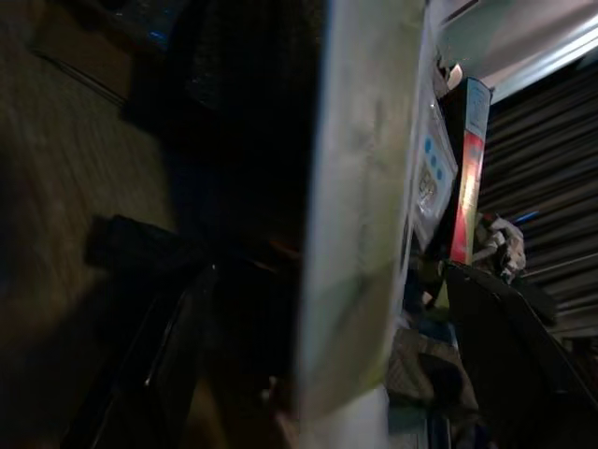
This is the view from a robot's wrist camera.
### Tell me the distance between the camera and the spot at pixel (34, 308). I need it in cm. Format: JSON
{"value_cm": 8.5}

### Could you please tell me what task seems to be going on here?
Possibly picking through cluttered items

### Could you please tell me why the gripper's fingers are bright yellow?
The gripper's fingers actually look black, not bright yellow.

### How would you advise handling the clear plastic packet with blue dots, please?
Grip it gently by an edge

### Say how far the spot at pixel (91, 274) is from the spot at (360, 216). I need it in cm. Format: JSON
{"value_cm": 6.9}

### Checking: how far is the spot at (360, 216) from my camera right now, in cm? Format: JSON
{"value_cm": 9.1}

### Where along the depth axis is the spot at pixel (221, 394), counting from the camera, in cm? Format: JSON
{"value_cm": 11.1}

